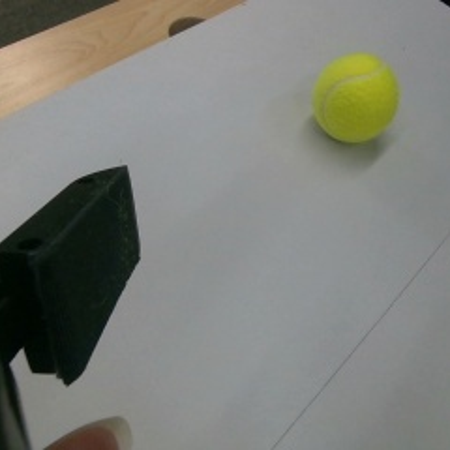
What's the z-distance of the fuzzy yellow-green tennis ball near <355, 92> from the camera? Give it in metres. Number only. 0.291
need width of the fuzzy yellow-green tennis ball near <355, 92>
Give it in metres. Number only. 0.063
